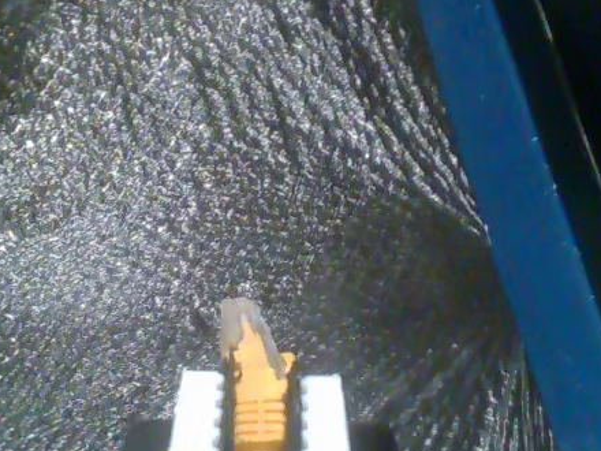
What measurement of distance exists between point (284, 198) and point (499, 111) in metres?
0.170

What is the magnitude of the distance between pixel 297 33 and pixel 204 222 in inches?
4.99

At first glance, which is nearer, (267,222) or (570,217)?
(267,222)

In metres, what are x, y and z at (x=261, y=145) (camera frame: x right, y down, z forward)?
(-0.022, -0.045, 0.464)

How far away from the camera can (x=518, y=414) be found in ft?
1.512

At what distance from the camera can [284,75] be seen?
0.476m

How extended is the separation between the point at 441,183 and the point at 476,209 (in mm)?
25

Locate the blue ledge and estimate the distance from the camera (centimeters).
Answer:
(503, 204), 52.5 centimeters

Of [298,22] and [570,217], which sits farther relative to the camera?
[570,217]

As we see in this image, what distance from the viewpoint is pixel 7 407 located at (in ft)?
1.305

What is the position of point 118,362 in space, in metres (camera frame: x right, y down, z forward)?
(-0.091, 0.069, 0.416)

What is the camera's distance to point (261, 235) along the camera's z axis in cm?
45.2

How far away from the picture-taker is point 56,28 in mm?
447

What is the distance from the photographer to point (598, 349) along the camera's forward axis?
51.3 cm

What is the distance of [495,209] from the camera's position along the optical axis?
20.54 inches

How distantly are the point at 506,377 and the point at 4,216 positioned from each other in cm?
28.1

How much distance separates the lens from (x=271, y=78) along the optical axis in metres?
0.474

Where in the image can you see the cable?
(254, 414)

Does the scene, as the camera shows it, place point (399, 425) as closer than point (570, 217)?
Yes
